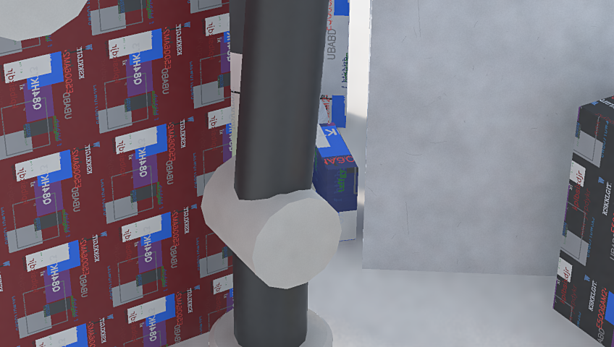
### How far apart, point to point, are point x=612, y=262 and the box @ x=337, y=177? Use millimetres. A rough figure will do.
The vector from point x=612, y=262 to the box @ x=337, y=177 has a length of 237 millimeters.

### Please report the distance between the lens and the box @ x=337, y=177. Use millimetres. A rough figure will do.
The depth at the box @ x=337, y=177 is 1044 millimeters.

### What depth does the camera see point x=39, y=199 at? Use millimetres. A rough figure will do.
The distance from the camera to point x=39, y=199 comes out to 833 millimeters.

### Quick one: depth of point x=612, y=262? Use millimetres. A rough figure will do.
Measured from the camera, point x=612, y=262 is 923 millimeters away.

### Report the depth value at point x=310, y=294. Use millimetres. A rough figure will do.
The distance between the lens and point x=310, y=294 is 1009 millimeters.

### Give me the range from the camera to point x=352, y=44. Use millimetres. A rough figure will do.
Relative to the camera, point x=352, y=44 sits at a depth of 1427 millimeters.

